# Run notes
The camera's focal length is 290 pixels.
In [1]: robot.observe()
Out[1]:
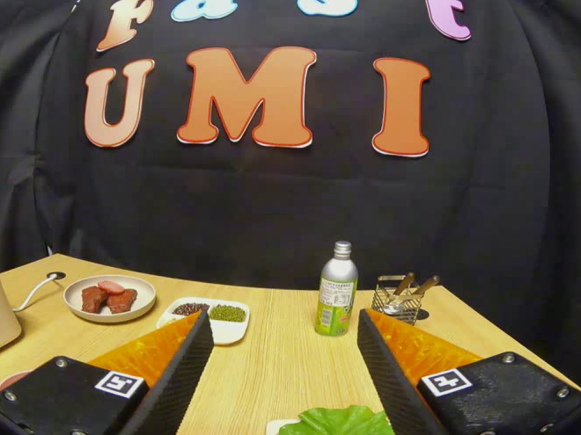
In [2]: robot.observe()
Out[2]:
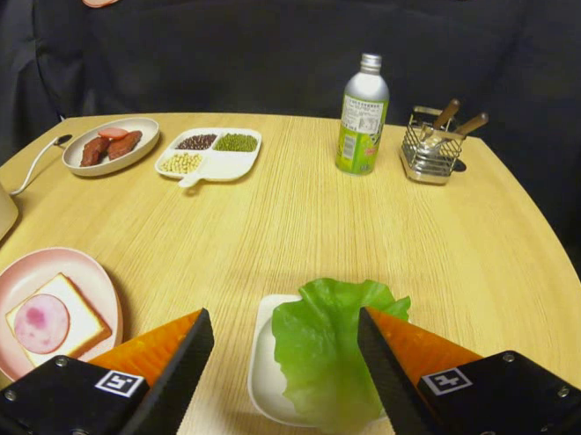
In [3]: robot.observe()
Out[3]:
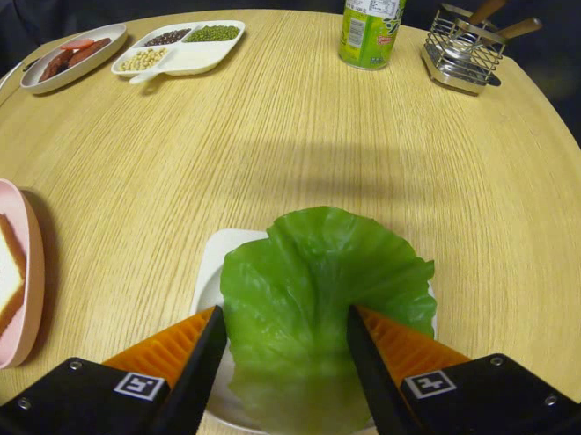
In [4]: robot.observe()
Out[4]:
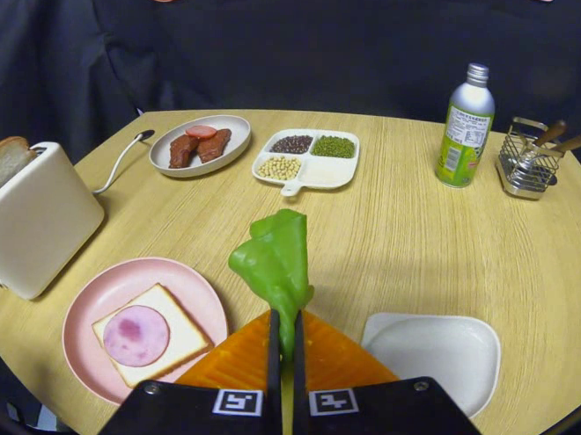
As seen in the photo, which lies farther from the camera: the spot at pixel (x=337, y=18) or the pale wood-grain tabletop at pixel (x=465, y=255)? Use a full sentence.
Of the spot at pixel (x=337, y=18) and the pale wood-grain tabletop at pixel (x=465, y=255), the one sitting further away is the spot at pixel (x=337, y=18).
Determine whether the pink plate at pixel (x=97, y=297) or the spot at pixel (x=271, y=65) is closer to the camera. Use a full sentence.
Of the pink plate at pixel (x=97, y=297) and the spot at pixel (x=271, y=65), the camera is closer to the pink plate at pixel (x=97, y=297).
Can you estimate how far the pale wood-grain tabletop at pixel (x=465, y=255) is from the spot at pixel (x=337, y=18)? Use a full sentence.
A string stretched from the spot at pixel (x=337, y=18) to the pale wood-grain tabletop at pixel (x=465, y=255) would measure 58.4 cm.
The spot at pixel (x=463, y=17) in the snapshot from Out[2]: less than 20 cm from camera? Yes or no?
no
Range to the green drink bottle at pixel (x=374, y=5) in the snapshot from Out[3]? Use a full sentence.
The green drink bottle at pixel (x=374, y=5) in the snapshot from Out[3] has a depth from the camera of 18.6 cm.
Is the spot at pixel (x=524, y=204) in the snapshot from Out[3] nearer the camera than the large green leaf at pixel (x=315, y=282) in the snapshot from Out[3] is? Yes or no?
no
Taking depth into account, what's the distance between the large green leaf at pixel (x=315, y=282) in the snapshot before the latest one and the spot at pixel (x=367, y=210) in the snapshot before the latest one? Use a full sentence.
The direct distance between the large green leaf at pixel (x=315, y=282) in the snapshot before the latest one and the spot at pixel (x=367, y=210) in the snapshot before the latest one works out to 7.9 cm.
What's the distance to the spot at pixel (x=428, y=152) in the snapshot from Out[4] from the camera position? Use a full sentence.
The spot at pixel (x=428, y=152) in the snapshot from Out[4] sits 44.2 cm from the camera.
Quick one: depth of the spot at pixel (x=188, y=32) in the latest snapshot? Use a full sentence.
From where the picture was taken, the spot at pixel (x=188, y=32) in the latest snapshot is about 65.6 cm away.
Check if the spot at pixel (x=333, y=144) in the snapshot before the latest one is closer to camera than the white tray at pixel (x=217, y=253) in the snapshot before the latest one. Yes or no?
no
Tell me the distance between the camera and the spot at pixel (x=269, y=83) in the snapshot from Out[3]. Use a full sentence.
The depth of the spot at pixel (x=269, y=83) in the snapshot from Out[3] is 26.4 cm.
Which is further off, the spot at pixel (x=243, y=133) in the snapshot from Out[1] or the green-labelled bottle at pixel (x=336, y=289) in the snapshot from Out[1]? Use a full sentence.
Of the spot at pixel (x=243, y=133) in the snapshot from Out[1] and the green-labelled bottle at pixel (x=336, y=289) in the snapshot from Out[1], the one sitting further away is the spot at pixel (x=243, y=133) in the snapshot from Out[1].
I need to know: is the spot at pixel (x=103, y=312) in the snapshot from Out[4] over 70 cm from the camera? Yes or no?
no
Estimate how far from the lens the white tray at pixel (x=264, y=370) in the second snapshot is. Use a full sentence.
The white tray at pixel (x=264, y=370) in the second snapshot lies at roughly 20.4 cm from the camera.
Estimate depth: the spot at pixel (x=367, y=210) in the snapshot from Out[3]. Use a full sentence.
The z-distance from the camera to the spot at pixel (x=367, y=210) in the snapshot from Out[3] is 19.7 cm.
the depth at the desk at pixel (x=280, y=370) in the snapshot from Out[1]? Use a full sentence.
Along the camera's viewing axis, the desk at pixel (x=280, y=370) in the snapshot from Out[1] is 36.9 cm out.
